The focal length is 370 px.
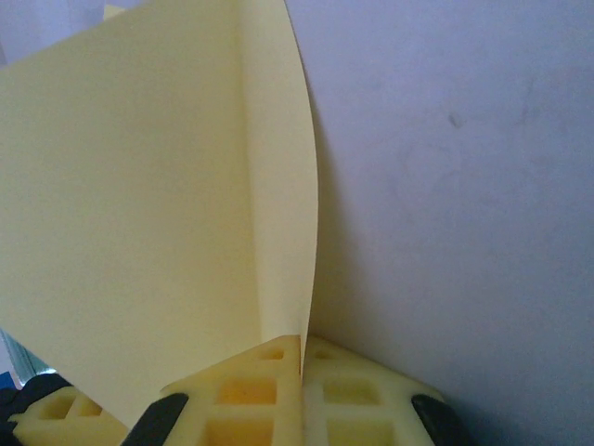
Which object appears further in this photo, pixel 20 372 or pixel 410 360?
pixel 20 372

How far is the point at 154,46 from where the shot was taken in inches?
3.79

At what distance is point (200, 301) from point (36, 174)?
73 millimetres

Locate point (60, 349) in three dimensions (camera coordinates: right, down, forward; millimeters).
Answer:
(-82, 44, 126)

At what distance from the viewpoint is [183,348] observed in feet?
0.368

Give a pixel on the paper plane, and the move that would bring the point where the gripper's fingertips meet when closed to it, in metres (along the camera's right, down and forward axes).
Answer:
[159, 214], offset (-0.042, -0.036, 0.015)

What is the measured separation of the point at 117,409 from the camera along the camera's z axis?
4.89 inches

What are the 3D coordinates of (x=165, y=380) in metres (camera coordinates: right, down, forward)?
(-0.041, 0.050, 0.115)

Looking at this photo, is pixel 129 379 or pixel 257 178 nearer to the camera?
pixel 257 178

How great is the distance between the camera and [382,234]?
0.065m

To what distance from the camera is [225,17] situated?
8.3 cm

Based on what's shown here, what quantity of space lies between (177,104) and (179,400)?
2.86 inches

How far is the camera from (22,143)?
0.400 feet

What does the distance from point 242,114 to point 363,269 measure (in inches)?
1.88

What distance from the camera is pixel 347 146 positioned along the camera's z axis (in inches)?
2.51

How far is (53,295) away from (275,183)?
9.5cm

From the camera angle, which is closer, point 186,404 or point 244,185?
point 186,404

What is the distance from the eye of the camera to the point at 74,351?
0.408ft
